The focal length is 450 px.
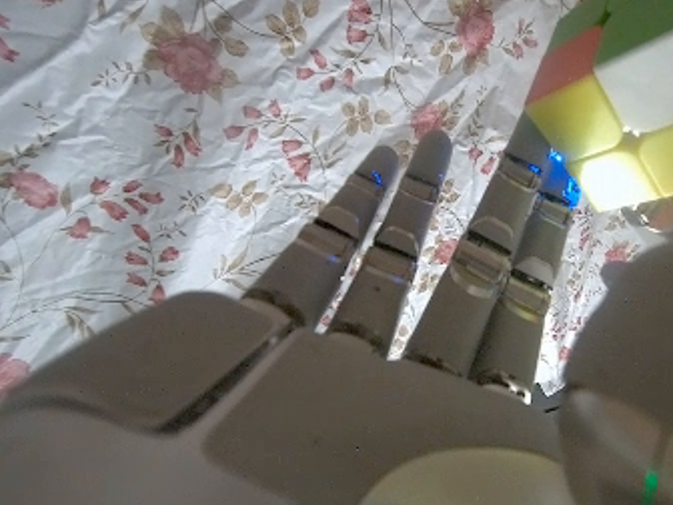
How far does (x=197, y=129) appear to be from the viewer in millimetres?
555

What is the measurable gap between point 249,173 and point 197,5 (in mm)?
168

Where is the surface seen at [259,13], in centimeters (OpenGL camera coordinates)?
(-7.2, 23.1, -51.1)

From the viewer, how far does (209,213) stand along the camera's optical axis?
1.983ft

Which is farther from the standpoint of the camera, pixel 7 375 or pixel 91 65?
pixel 7 375

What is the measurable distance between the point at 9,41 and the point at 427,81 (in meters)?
0.401

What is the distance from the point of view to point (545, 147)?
129mm

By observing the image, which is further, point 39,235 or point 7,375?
point 7,375

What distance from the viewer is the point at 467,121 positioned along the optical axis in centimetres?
61.0

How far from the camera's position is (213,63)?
0.528m

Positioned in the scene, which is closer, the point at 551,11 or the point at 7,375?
the point at 551,11

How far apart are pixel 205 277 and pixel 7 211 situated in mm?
193

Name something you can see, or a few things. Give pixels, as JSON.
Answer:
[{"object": "cube", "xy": [637, 71]}]

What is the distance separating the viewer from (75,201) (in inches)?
22.63

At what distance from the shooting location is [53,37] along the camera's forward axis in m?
0.492

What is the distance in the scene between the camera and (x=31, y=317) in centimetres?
62.4

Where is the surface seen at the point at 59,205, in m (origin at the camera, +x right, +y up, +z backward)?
(-0.274, 0.045, -0.571)

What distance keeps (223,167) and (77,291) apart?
0.218 metres
